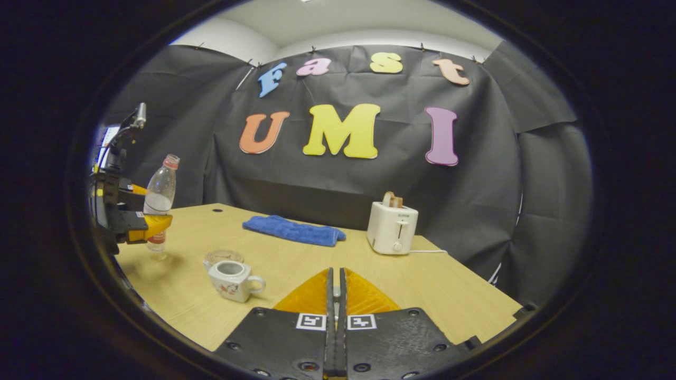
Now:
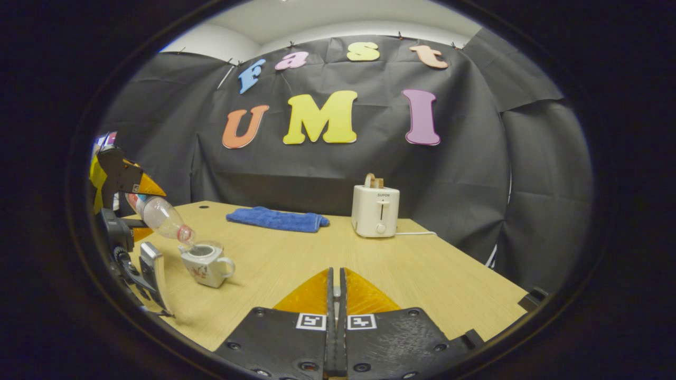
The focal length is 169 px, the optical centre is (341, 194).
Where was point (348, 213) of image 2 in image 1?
[364, 228]
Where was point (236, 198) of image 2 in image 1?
[251, 204]
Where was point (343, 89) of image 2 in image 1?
[366, 102]
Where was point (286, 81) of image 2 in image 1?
[308, 88]
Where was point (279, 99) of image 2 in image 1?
[299, 107]
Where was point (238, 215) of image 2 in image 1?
[255, 223]
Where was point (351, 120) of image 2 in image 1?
[373, 135]
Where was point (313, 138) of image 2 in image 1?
[334, 151]
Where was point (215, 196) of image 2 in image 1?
[228, 199]
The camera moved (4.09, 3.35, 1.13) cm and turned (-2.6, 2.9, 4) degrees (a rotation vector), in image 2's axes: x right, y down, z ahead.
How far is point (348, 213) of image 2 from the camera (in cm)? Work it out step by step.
Match in image 1: (364, 228)
Lens distortion: small
Without the rotation = (364, 228) rotated by (2.6, -2.9, -4) degrees = (357, 219)
Shift in x = 357 - 348 = 9 px, too small to triangulate
Depth: about 75.2 cm
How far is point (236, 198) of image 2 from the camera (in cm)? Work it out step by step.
Match in image 1: (251, 204)
Lens distortion: too large to triangulate
Depth: about 80.3 cm
